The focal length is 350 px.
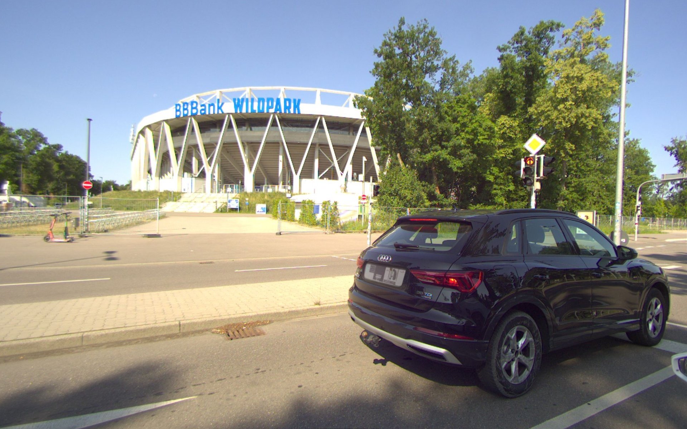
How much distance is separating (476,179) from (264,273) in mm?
34624

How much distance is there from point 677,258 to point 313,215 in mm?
25040

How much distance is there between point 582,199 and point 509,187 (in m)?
13.5

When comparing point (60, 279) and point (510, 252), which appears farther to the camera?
point (60, 279)

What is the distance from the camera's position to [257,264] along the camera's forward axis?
10.9 metres

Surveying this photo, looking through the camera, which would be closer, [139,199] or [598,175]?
[598,175]

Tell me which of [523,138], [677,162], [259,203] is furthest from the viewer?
[677,162]

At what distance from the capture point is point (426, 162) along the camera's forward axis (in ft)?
105

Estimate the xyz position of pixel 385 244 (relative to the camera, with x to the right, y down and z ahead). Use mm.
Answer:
(415, 291, 3504)

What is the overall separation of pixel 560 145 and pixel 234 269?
33.1 metres

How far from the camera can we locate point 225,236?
1949cm

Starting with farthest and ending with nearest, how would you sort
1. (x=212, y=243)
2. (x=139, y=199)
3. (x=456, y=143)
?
1. (x=139, y=199)
2. (x=456, y=143)
3. (x=212, y=243)

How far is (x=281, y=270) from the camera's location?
970 cm

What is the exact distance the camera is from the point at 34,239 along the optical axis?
15443mm

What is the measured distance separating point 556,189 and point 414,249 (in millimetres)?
38848

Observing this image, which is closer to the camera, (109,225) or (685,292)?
(685,292)

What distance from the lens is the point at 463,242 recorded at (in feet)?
10.0

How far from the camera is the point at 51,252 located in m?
12.4

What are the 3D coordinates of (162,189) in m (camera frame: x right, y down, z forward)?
(-36.97, -4.94, 72.44)

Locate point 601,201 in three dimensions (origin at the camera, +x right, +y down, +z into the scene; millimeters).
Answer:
(35131, -1738, 47827)

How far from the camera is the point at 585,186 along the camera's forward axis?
48.5 m

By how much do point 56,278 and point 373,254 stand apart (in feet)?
27.7

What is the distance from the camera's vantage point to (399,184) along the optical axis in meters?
30.4
